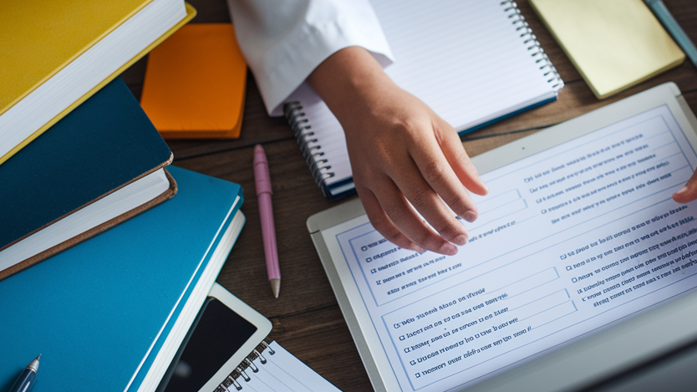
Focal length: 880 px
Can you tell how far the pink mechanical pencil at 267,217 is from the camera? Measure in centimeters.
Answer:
63.0 cm
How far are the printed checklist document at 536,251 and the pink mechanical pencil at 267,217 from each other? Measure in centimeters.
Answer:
19.1 cm
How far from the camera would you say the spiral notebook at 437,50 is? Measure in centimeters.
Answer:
70.1 cm
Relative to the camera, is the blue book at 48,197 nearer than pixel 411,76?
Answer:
Yes
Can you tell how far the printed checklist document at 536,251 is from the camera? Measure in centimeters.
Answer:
60.2 cm
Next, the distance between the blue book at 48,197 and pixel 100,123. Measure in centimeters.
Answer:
6.2 cm
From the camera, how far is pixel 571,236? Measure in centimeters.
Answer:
60.8 cm
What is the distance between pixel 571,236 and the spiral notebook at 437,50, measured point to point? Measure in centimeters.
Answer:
18.8 cm
